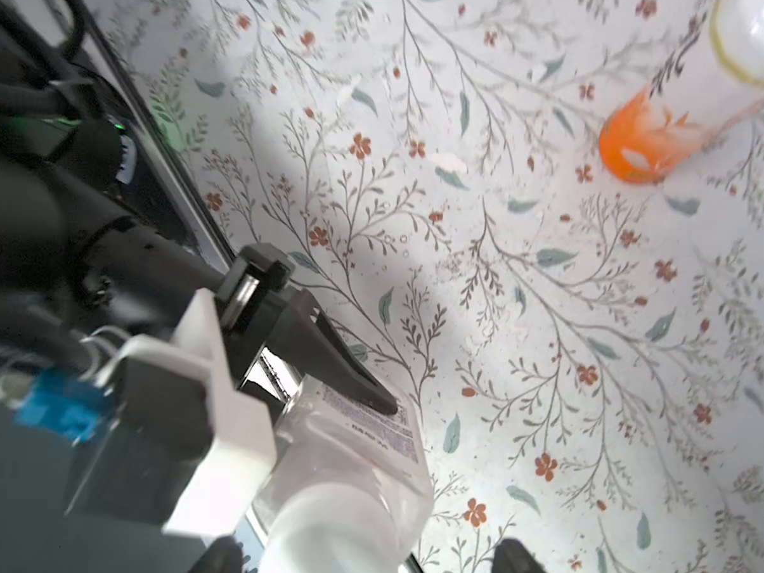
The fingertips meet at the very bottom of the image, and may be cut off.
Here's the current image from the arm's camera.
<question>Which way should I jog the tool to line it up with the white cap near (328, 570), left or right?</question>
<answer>Left</answer>
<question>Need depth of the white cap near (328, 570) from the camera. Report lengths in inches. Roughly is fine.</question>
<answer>5 inches</answer>
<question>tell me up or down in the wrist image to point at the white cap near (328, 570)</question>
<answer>Down</answer>
